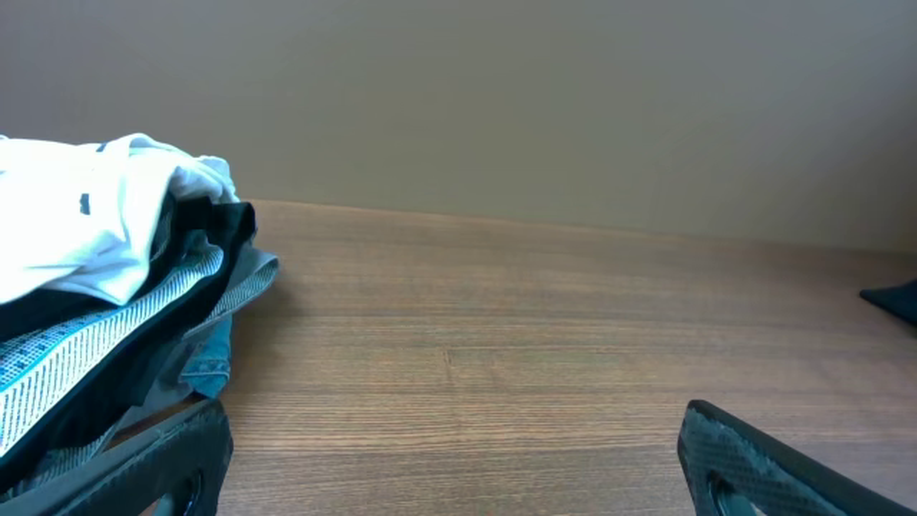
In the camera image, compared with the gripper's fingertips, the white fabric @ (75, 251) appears higher.
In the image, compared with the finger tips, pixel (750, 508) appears lower.
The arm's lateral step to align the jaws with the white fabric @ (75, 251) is 0.186 m to the left.
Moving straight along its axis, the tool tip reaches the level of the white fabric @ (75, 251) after 0.130 m.
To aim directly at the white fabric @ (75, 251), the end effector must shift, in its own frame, down.
